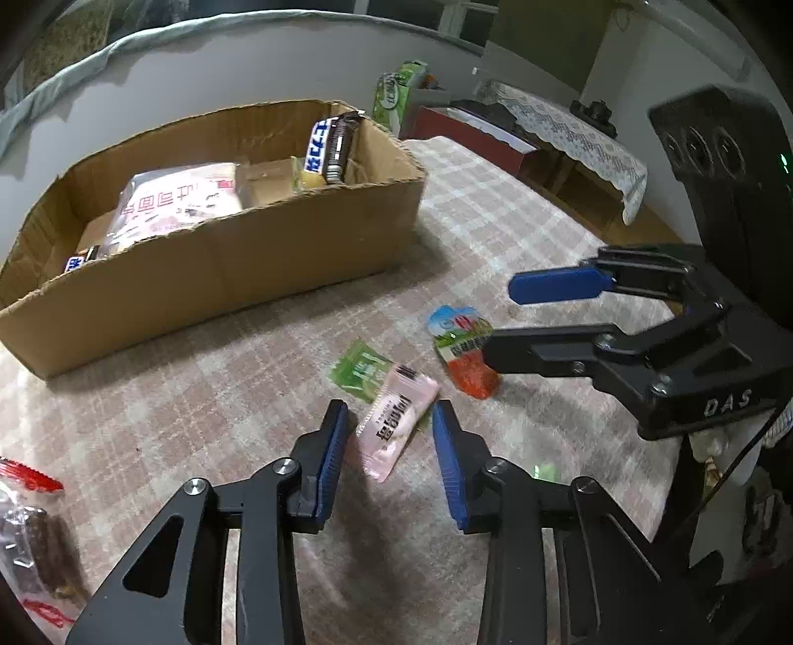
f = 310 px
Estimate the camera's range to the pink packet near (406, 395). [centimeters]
The camera is 13.0 cm from the pink packet near (406, 395).
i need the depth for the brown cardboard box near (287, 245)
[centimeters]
The depth is 12.4 cm.
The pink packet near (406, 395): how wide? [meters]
Approximately 0.020 m.
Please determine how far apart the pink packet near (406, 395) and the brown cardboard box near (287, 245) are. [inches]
Best guess: 3.3 in.
